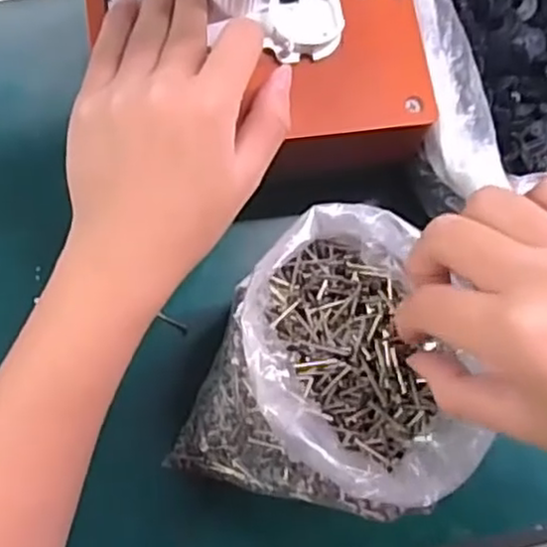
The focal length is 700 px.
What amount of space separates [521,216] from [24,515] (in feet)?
0.71

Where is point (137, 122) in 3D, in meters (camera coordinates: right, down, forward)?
(-0.053, -0.059, 0.269)

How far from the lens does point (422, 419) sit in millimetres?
299

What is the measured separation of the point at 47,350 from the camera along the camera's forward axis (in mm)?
278

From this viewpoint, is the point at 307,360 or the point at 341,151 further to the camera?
the point at 341,151

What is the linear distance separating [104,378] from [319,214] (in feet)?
0.36

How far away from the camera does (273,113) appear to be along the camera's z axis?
11.76 inches

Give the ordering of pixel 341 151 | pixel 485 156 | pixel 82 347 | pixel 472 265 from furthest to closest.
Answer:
pixel 341 151
pixel 485 156
pixel 82 347
pixel 472 265

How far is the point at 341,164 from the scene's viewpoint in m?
0.40

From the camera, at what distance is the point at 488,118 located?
1.098 ft

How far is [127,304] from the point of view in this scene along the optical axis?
27.9 cm

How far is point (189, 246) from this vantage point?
0.28m

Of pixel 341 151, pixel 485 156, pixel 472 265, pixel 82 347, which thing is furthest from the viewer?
pixel 341 151

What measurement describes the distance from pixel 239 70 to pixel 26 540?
0.20 m

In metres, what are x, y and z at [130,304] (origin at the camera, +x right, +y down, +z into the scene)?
(-0.058, 0.012, 0.280)

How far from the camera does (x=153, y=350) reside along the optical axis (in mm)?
352

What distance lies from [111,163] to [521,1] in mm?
232

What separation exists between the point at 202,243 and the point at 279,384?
64 mm

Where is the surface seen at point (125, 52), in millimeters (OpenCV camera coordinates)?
(-63, -94, 292)

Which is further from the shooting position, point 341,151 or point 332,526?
point 341,151

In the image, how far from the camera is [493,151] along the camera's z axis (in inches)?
13.00

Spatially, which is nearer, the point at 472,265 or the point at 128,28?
the point at 472,265

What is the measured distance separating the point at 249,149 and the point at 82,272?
0.280ft
